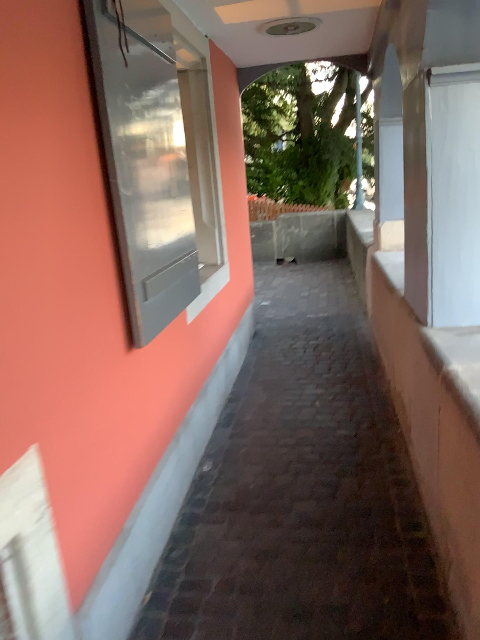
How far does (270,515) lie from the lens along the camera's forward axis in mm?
2172

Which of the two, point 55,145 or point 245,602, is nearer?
point 55,145

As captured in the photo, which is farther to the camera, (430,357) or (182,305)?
(182,305)

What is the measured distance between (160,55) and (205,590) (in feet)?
6.72

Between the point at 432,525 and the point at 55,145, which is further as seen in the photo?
the point at 432,525

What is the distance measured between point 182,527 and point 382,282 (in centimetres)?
165

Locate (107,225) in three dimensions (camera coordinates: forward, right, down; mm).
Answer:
(1667, -413, -277)

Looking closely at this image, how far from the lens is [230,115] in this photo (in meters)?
3.61

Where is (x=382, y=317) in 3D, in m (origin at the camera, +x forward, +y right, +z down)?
(2.76, 0.75, 0.02)

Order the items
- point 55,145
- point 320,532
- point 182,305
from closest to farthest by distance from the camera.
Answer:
point 55,145 → point 320,532 → point 182,305

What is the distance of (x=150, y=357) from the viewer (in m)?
2.06

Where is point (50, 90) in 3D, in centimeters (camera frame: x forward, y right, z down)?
(136, -48, -57)

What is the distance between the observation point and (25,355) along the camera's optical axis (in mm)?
1199

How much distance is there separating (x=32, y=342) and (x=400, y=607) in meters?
1.38

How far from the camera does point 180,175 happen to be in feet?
8.00

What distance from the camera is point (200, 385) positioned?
2.89 meters

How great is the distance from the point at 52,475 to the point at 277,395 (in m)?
2.19

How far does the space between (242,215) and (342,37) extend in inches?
62.9

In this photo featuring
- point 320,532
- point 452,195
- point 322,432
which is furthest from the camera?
point 322,432

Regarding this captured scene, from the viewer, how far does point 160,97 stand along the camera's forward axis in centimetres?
214

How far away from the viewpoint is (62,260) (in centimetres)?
139

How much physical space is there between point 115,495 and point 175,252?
100 cm

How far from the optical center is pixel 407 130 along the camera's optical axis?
2.14 meters
